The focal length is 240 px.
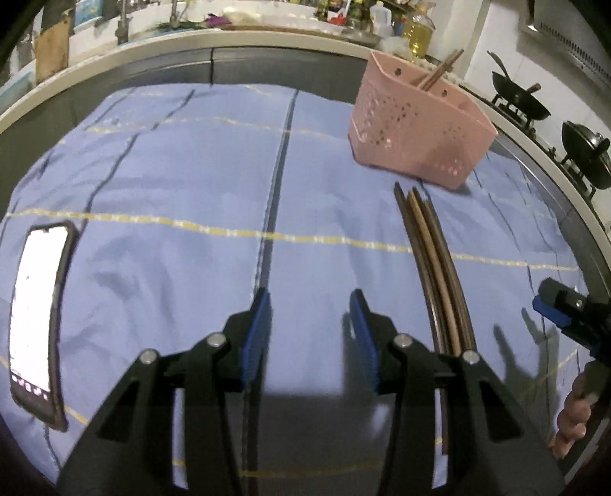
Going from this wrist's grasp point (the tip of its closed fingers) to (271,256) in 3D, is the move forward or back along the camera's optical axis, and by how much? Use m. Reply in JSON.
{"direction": "forward", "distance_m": 0.023}

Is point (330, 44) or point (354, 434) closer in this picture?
point (354, 434)

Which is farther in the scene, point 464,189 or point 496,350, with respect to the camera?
point 464,189

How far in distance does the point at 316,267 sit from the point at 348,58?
2.296ft

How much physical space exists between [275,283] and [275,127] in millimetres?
196

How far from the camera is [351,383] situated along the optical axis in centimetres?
11.7

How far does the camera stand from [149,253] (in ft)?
0.430

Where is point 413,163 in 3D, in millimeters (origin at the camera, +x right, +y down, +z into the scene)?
(118, -88, 238)

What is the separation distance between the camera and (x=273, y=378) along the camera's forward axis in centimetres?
11.0

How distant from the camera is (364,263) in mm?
168

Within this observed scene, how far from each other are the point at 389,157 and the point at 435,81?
0.435 ft

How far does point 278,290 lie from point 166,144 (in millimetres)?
190

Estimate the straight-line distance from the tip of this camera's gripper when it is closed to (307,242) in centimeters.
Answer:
5.0

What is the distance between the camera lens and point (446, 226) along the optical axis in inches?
8.65

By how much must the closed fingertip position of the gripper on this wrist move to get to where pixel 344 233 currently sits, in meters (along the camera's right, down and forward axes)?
(0.027, -0.041, 0.049)

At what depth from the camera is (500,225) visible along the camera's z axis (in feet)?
0.822

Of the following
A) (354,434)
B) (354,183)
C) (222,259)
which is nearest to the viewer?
(354,434)

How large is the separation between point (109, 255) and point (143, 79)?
19.74 inches

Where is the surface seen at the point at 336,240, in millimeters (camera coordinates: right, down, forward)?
(20, 0, 173)

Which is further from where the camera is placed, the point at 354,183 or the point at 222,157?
the point at 354,183

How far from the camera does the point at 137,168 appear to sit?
16.6cm

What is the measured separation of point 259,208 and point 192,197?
2.16 inches

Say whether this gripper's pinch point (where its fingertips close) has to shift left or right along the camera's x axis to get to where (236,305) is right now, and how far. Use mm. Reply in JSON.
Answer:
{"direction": "left", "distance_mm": 42}

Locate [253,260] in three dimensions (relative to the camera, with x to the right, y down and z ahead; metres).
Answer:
(-0.036, 0.013, 0.149)

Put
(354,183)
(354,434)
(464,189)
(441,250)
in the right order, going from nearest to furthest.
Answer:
(354,434), (441,250), (354,183), (464,189)

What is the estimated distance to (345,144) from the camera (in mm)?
264

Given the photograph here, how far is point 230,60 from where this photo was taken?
426 mm
